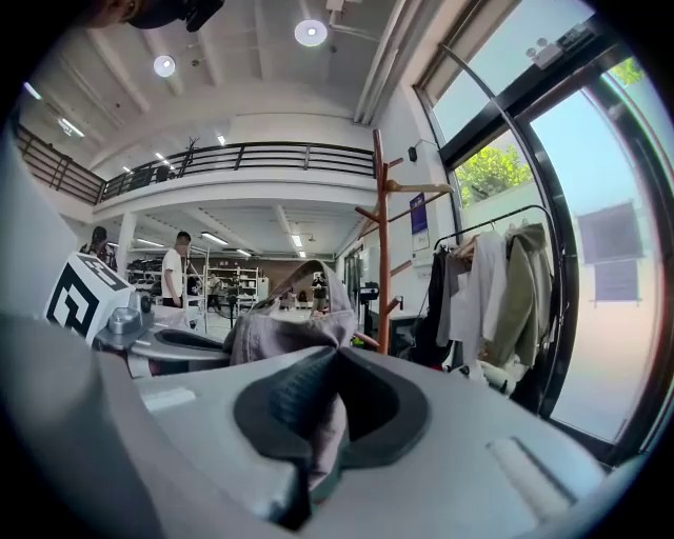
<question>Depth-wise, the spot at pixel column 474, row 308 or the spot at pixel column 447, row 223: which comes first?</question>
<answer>the spot at pixel column 474, row 308</answer>
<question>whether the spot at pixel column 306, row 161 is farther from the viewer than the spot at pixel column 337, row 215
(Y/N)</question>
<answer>N</answer>
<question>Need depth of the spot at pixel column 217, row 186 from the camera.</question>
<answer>6.5 ft</answer>
